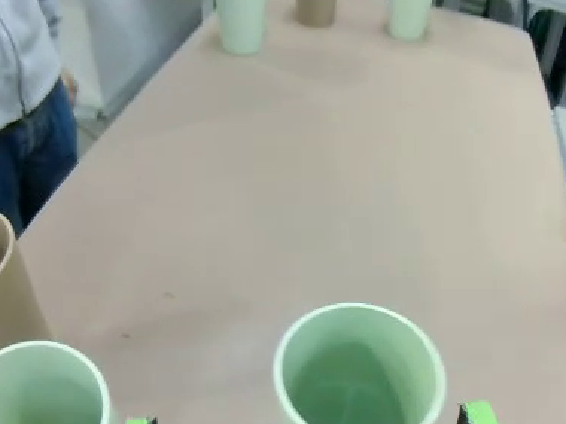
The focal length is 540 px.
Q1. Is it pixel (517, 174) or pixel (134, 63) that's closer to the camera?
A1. pixel (517, 174)

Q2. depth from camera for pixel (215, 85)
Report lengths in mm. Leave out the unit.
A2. 765

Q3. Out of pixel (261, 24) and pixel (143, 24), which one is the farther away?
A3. pixel (143, 24)

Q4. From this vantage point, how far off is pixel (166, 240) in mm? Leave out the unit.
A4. 541

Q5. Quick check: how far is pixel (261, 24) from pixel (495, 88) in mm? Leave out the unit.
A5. 382

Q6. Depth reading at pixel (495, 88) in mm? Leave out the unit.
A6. 808

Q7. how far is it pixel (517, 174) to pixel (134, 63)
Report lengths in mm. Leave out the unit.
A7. 2059

